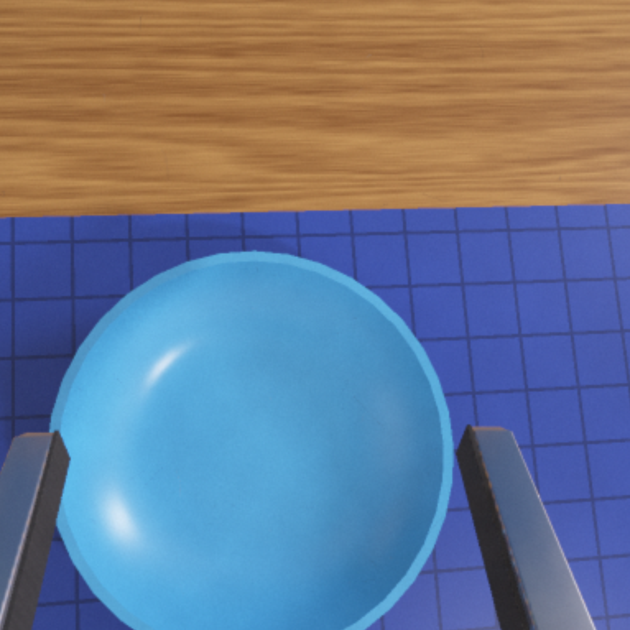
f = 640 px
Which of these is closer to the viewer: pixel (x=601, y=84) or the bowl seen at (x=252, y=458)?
the bowl seen at (x=252, y=458)
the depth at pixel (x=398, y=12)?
approx. 24 centimeters
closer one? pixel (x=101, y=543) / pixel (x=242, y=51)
pixel (x=101, y=543)
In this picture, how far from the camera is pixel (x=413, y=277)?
approx. 23 centimeters
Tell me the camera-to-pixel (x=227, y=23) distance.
approx. 23 centimeters
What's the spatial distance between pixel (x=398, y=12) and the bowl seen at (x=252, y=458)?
approx. 17 centimeters
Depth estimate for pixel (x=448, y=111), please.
approx. 24 centimeters
